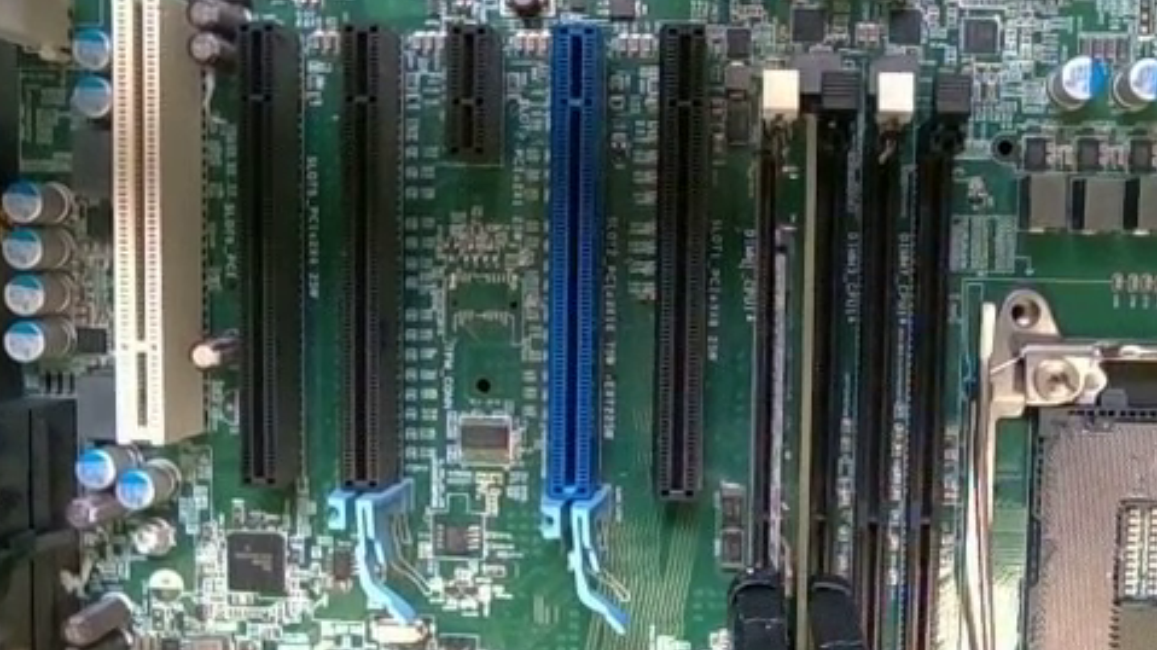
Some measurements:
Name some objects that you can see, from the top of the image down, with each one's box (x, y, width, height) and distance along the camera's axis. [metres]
- black expansion slot: [237, 22, 67, 466]; 0.181 m
- black expansion slot: [341, 24, 62, 467]; 0.184 m
- black expansion slot: [655, 24, 58, 476]; 0.183 m
- cylindrical capacitor: [0, 181, 75, 44]; 0.183 m
- cylindrical capacitor: [0, 227, 75, 44]; 0.184 m
- cylindrical capacitor: [5, 273, 70, 46]; 0.184 m
- cylindrical capacitor: [2, 317, 75, 48]; 0.184 m
- cylindrical capacitor: [63, 594, 70, 54]; 0.190 m

